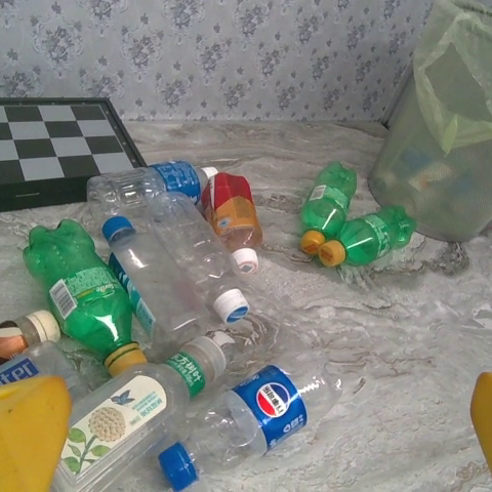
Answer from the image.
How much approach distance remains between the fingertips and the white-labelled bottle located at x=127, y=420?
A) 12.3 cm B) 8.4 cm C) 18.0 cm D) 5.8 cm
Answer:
A
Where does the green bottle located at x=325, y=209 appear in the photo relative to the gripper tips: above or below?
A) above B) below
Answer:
A
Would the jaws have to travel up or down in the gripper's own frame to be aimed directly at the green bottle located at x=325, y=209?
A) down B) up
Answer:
A
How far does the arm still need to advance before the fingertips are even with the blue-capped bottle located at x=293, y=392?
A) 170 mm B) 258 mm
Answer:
A
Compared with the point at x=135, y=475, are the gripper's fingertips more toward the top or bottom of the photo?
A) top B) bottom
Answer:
A
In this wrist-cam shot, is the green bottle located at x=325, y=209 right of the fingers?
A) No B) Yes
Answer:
B
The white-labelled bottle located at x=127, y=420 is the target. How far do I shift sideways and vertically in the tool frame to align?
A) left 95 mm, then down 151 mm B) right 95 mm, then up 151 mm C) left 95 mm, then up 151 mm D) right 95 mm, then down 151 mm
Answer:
A
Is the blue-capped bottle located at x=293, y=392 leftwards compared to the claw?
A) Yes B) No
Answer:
B
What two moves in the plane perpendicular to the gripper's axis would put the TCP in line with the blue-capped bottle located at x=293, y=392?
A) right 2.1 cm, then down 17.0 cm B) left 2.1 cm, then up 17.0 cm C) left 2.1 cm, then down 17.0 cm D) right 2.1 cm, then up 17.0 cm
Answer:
A
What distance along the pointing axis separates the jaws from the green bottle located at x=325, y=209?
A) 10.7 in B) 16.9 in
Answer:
B
